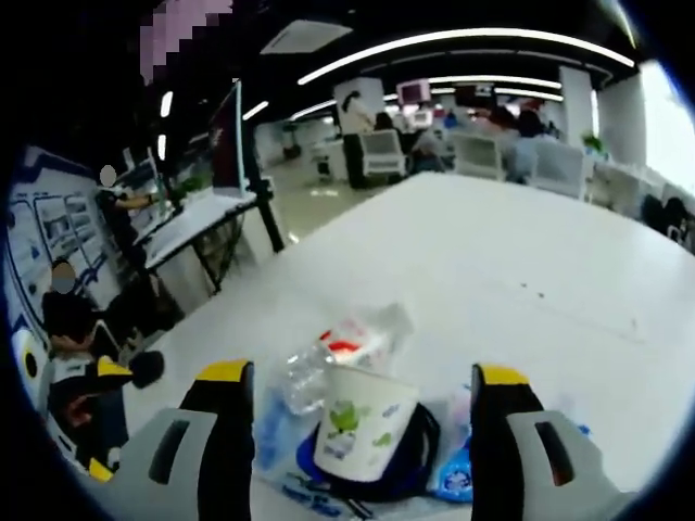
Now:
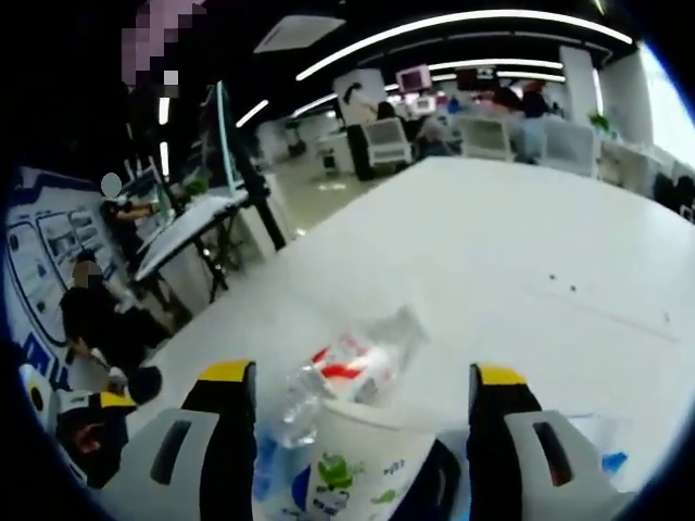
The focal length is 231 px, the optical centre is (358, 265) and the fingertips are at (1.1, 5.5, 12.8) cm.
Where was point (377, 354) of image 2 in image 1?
[373, 336]
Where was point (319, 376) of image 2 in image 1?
[325, 350]
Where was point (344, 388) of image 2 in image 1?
[346, 358]
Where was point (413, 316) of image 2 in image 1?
[402, 312]
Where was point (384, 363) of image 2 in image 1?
[378, 344]
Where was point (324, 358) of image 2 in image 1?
[328, 337]
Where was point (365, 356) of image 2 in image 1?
[364, 336]
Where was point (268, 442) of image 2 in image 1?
[277, 404]
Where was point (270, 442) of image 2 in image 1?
[280, 403]
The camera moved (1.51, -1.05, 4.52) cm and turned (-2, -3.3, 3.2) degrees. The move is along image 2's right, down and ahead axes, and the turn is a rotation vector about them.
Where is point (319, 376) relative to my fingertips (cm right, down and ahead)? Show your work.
Match in image 1: (325, 350)
Lens distortion: too large to triangulate
Depth ≈ 15.7 cm
Right of the camera ≈ -2.9 cm
Down from the camera ≈ 8.3 cm
Offset = (right, down, depth) - fingertips = (-2.9, 8.3, 15.7) - (1.1, 5.5, 12.8) = (-4.0, 2.8, 2.9) cm
Would closing now pinch that exact spot? no
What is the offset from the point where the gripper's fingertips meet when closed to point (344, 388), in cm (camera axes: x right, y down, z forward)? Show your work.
Match in image 1: (346, 358)
Lens distortion: too large to triangulate
Depth ≈ 14.9 cm
Right of the camera ≈ -1.0 cm
Down from the camera ≈ 8.8 cm
Offset = (right, down, depth) - fingertips = (-1.0, 8.8, 14.9) - (1.1, 5.5, 12.8) = (-2.1, 3.3, 2.1) cm
Would closing now pinch that exact spot? no
